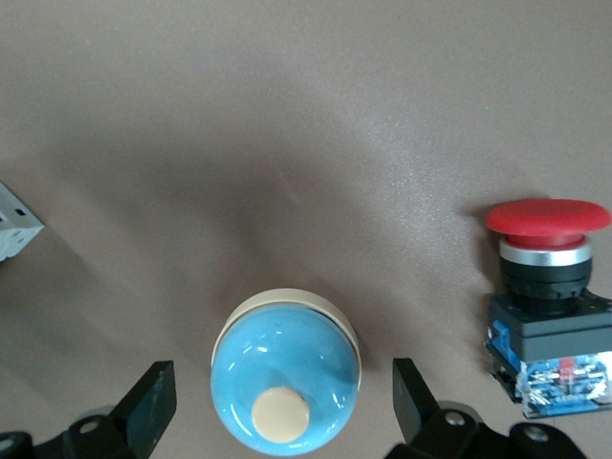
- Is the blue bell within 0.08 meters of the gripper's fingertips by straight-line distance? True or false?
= True.
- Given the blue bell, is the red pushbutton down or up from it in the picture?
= up
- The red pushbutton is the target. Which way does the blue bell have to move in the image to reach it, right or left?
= right
